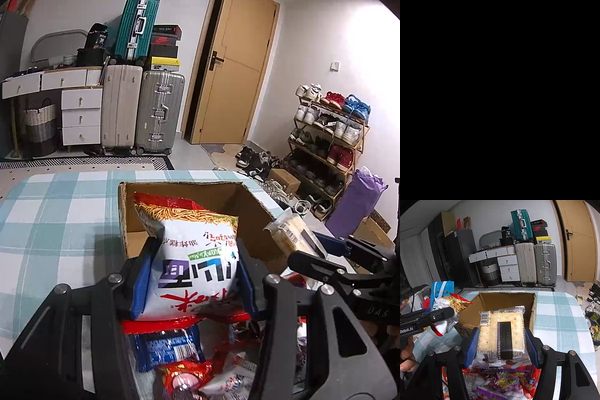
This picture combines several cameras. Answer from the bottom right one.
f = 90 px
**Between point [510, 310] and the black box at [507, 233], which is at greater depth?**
The black box at [507, 233] is further.

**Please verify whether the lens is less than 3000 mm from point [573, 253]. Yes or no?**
yes

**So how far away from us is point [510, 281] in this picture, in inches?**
I'd say 80.6 in.

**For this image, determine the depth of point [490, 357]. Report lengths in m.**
It's roughly 0.093 m from the lens.

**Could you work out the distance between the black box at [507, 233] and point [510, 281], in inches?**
That's roughly 41.0 in.

